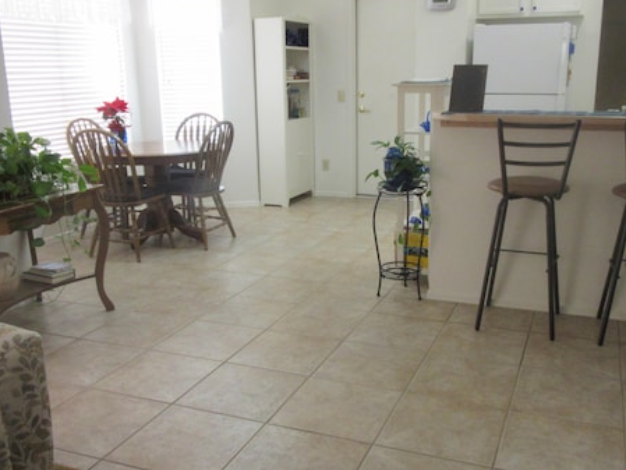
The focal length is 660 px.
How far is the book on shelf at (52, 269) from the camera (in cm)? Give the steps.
Endpoints: (24, 272), (74, 268)
Real span ≈ 27.0 cm
Span in pixels = sqrt((74 - 24)^2 + (272 - 268)^2) = 50 px
Depth = focal length * real span / span in pixels = 660 * 27.0 / 50 = 356.4 cm
